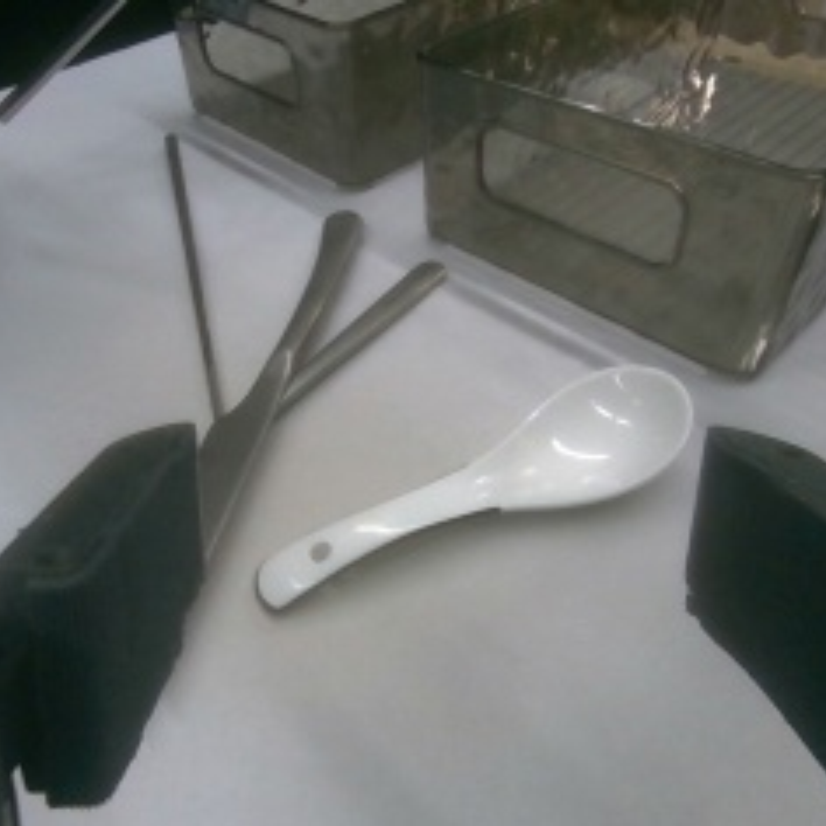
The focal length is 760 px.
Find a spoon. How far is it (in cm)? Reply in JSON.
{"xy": [603, 435], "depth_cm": 23.4}
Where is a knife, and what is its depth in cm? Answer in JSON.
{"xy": [236, 432], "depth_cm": 24.4}
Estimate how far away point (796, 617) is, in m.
0.08
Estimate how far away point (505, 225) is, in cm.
29.2
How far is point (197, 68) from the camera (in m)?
0.41
